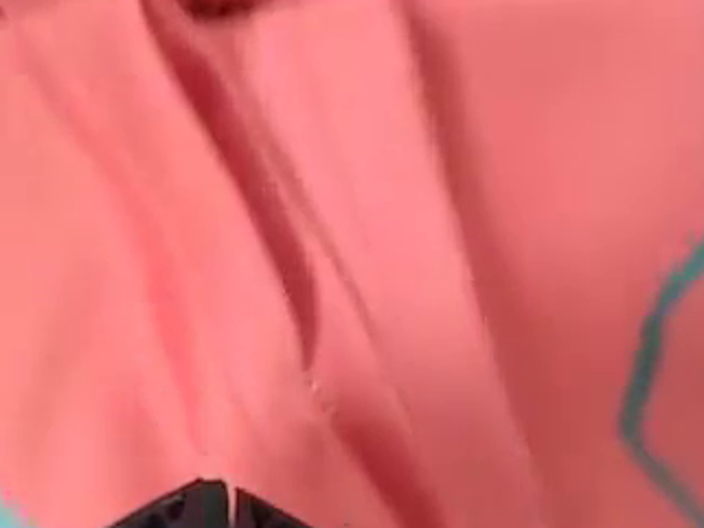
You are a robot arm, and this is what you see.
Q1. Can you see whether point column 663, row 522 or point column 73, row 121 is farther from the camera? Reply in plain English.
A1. Point column 663, row 522, by depth.

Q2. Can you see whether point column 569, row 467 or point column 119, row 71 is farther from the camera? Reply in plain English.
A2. Point column 569, row 467, by depth.

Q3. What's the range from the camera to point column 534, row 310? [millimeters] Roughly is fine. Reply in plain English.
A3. Maybe 158 millimeters.

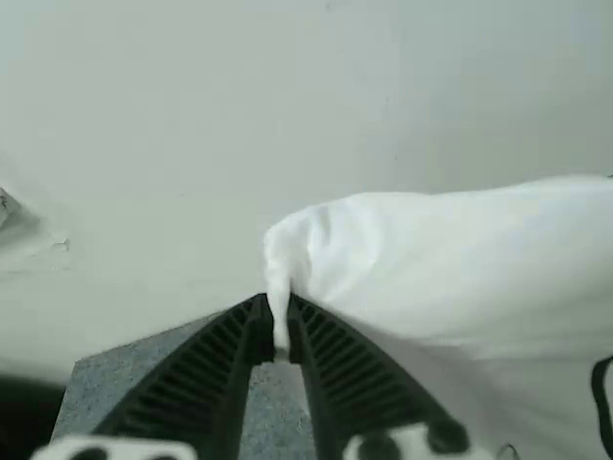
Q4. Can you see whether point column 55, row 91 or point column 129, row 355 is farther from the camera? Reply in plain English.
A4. Point column 129, row 355, by depth.

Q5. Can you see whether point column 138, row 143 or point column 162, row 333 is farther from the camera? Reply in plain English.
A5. Point column 162, row 333, by depth.

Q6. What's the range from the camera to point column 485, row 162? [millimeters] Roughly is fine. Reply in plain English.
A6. Maybe 485 millimeters.

